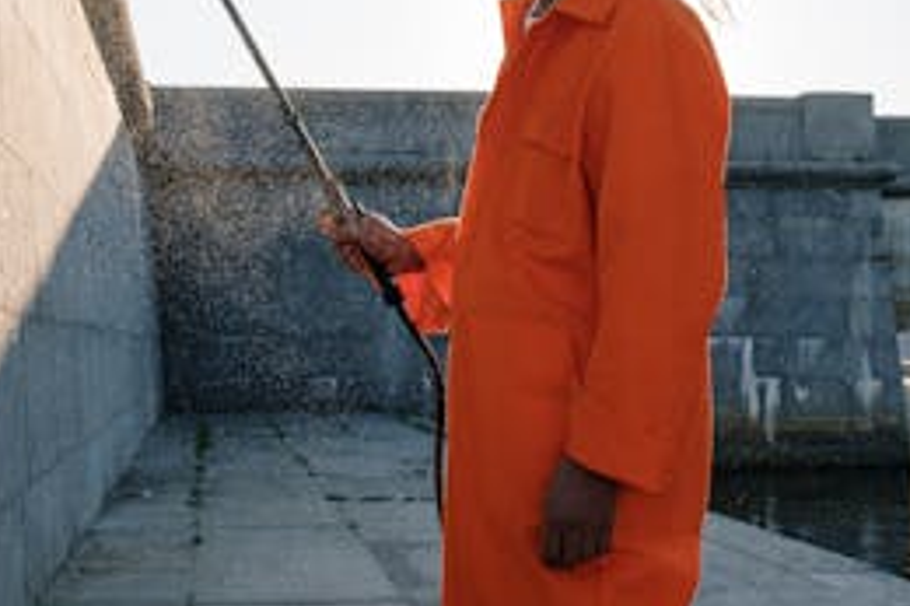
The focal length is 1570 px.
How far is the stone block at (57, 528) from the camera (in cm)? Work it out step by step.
Edge pixels: (70, 465), (35, 592)
Actual size ≈ 38.2 cm
Apparent size = √((70 - 35)² + (592 - 465)²) = 132 px
Depth = focal length × actual size / apparent size = 1570 × 38.2 / 132 = 454.3 cm
